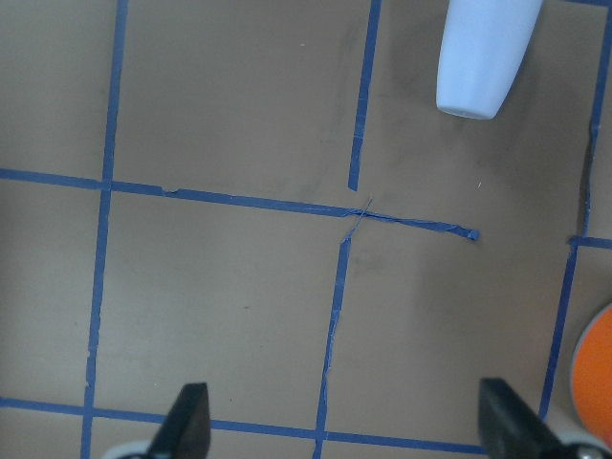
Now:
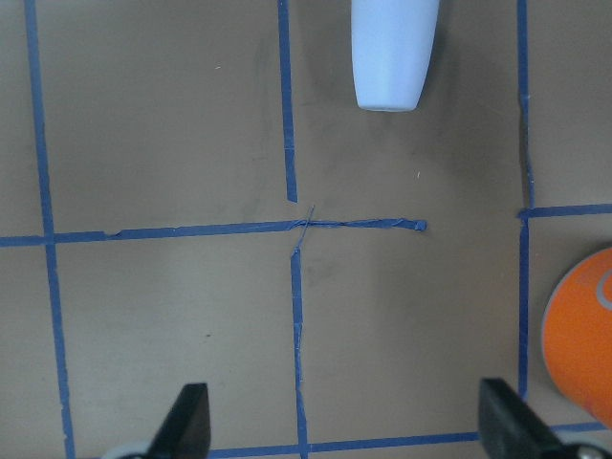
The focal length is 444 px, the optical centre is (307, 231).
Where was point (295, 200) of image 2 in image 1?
[354, 188]
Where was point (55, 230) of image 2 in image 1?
[114, 178]
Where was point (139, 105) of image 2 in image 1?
[219, 69]
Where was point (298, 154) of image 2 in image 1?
[366, 144]
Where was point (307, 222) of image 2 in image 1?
[363, 212]
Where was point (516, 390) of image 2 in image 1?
[536, 412]
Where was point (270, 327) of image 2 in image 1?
[308, 309]
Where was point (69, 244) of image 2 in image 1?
[125, 193]
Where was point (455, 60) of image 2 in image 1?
[536, 78]
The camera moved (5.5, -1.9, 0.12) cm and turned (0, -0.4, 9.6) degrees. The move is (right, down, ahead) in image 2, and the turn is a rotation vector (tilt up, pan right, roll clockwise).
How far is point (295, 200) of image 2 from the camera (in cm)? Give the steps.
Match in image 1: (354, 188)
Lens distortion: small
Corrected for the turn = (354, 188) rotated by (0, 0.4, -9.6) degrees = (349, 180)
Disparity in x = 349 - 295 = 54 px
Pixels from centre = 349 - 307 = 42 px
Depth = (focal length × move right - pixels from centre × move ahead) / disparity = (444 × 5.5 - 42 × 0.12) / 54 = (2442 - 5.04) / 54 = 2436.96 / 54 = 45.1 cm
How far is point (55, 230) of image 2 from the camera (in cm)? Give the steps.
Match in image 1: (114, 178)
Lens distortion: small
Corrected for the turn = (114, 178) rotated by (0, 0.4, -9.6) degrees = (112, 211)
Disparity in x = 112 - 55 = 57 px
Pixels from centre = 112 - 307 = -195 px
Depth = (focal length × move right - pixels from centre × move ahead) / disparity = (444 × 5.5 - (-195) × 0.12) / 57 = (2442 - (-23.4)) / 57 = 2465.4 / 57 = 43.3 cm
